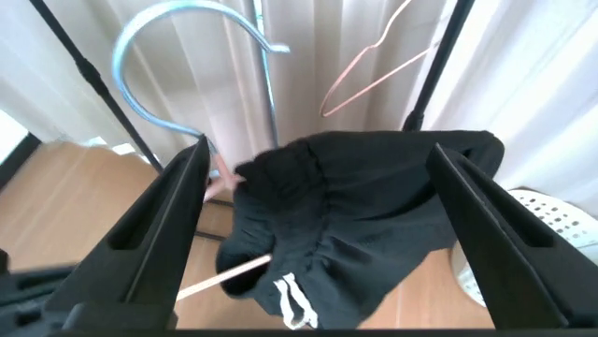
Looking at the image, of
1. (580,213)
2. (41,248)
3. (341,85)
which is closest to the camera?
(341,85)

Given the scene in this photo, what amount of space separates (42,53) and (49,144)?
700 mm

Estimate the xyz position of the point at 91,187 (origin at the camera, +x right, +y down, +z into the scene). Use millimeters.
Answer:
(-967, 91, 1391)

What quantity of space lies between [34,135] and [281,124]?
1.303 m

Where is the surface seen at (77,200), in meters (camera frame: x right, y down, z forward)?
(-1.005, 0.148, 1.352)

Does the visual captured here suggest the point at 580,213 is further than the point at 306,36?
Yes

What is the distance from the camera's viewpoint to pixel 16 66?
1084 millimetres

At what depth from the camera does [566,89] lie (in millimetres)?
634

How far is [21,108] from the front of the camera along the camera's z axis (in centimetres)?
127.8

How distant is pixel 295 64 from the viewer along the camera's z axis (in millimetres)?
767

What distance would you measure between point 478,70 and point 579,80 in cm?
18.3

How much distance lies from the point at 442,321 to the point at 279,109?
0.972 m

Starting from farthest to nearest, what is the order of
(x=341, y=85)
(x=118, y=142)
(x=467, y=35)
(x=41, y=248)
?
(x=118, y=142) > (x=41, y=248) > (x=341, y=85) > (x=467, y=35)

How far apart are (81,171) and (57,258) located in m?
0.420

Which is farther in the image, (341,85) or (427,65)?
(341,85)

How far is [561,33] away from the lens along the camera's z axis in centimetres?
52.8

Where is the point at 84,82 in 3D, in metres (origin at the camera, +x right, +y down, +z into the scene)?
(-0.784, -0.314, 1.092)

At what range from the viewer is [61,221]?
1.298 meters

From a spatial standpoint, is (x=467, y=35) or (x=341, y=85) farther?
(x=341, y=85)

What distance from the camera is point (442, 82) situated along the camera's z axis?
0.758 meters

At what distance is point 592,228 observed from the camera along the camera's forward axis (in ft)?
3.151

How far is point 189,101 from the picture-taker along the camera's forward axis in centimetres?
102.5

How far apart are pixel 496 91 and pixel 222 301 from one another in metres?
1.120
